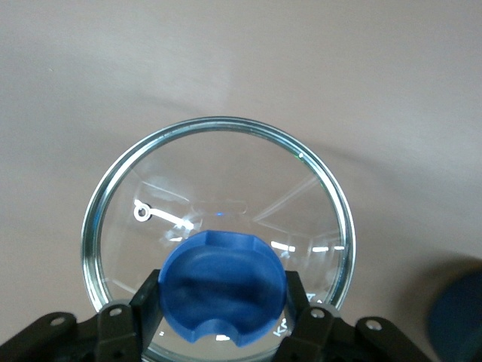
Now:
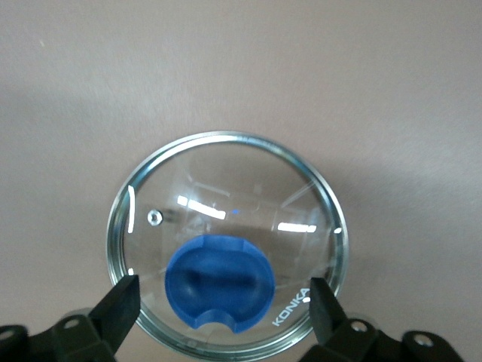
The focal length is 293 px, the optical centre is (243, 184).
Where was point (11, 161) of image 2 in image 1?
[33, 131]
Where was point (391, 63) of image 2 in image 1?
[236, 87]
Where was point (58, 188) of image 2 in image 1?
[58, 147]
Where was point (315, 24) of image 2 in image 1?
[194, 63]
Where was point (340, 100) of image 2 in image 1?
[208, 107]
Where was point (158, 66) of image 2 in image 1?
[110, 83]
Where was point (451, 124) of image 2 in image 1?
[271, 124]
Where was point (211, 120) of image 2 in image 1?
[138, 114]
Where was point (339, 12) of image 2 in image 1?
[207, 57]
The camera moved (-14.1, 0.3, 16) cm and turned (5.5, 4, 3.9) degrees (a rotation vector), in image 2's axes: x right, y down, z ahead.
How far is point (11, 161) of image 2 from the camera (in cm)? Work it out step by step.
Match in image 1: (33, 131)
Lens distortion: small
Without the rotation = (33, 131) rotated by (-5.5, -4, -3.9) degrees = (1, 173)
Disparity in y = 173 - 161 = 12 px
Pixels from centre = 173 - 184 = -11 px
Depth = (focal length * move down - pixels from centre * move ahead) / disparity = (293 * 0.3 - (-11) * 16) / 12 = (87.9 - (-176)) / 12 = 263.9 / 12 = 22.0 cm
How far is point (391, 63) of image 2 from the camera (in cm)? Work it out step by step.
Match in image 1: (236, 87)
Lens distortion: small
Without the rotation = (236, 87) rotated by (-5.5, -4, -3.9) degrees = (210, 118)
Disparity in x = 210 - 391 = -181 px
Pixels from centre = 210 - 243 = -33 px
Depth = (focal length * move right - pixels from centre * move ahead) / disparity = (293 * (-14.1) - (-33) * 16) / (-181) = (-4131.3 - (-528)) / (-181) = -3603.3 / (-181) = 19.9 cm
